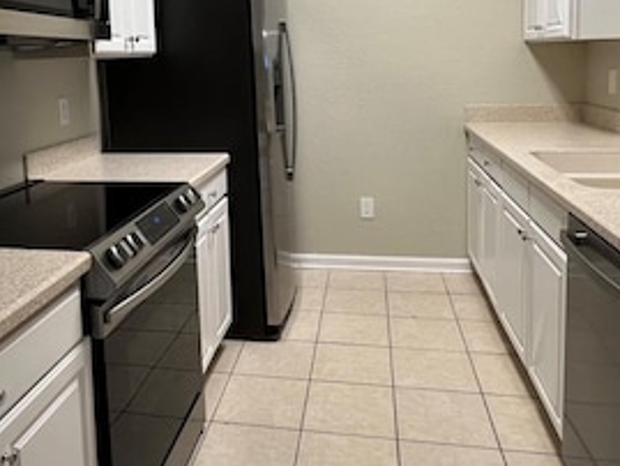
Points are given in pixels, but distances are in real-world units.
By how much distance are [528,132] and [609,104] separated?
0.40 meters

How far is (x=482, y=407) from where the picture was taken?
8.54 feet

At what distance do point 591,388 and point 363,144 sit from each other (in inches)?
85.3

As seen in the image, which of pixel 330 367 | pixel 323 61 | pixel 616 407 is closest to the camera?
pixel 616 407

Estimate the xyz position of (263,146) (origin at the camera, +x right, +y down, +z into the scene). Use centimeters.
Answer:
(-22, -40, 278)

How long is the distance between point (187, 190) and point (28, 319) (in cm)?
96

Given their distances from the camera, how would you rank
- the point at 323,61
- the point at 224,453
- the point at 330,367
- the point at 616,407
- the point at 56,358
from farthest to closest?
the point at 323,61
the point at 330,367
the point at 224,453
the point at 616,407
the point at 56,358

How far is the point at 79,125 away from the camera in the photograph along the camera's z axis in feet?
8.59

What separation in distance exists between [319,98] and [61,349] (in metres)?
2.68

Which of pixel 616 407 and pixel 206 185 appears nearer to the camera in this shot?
pixel 616 407

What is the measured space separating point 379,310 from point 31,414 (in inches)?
94.3

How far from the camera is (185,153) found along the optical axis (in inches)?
108

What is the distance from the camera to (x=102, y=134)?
111 inches

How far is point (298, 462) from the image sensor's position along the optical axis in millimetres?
2255

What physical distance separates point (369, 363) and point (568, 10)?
1.76 meters

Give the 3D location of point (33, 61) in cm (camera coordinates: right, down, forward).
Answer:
(-105, -65, 221)

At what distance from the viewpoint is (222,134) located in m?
2.73

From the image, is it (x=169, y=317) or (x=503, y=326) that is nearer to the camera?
(x=169, y=317)

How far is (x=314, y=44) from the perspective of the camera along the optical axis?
11.9 ft

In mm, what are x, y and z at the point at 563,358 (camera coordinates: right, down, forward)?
(740, 349, 2089)

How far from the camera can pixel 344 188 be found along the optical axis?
12.6ft

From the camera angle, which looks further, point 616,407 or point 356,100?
point 356,100

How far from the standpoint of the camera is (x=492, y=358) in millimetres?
2957
